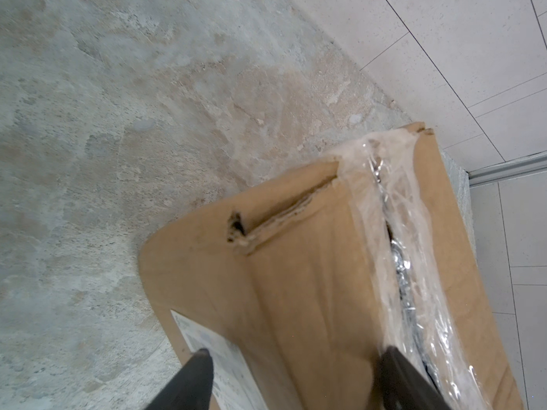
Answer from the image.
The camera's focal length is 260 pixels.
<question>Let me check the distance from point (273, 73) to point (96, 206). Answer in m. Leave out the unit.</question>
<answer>0.21</answer>
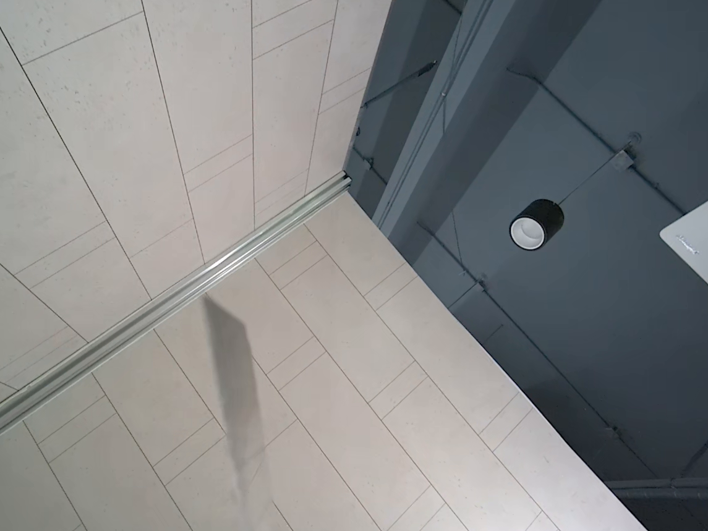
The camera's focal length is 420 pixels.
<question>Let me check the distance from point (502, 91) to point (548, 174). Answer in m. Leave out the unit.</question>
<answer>0.47</answer>
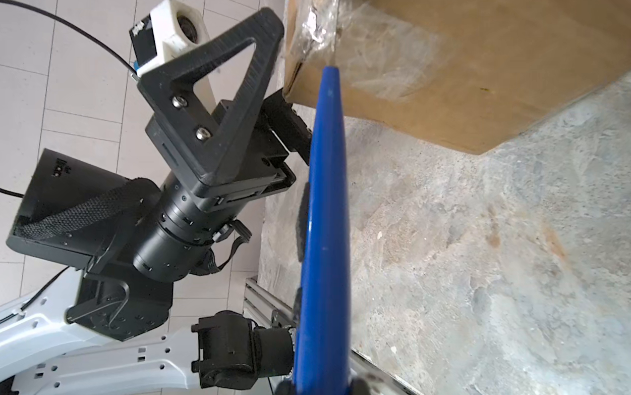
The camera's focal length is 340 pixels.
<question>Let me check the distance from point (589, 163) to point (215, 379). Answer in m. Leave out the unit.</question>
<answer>0.43</answer>
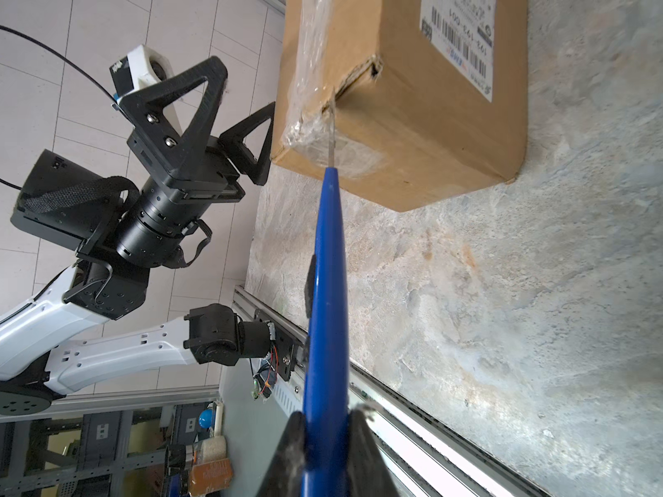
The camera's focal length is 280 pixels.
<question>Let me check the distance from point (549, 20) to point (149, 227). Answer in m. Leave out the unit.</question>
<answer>0.37</answer>
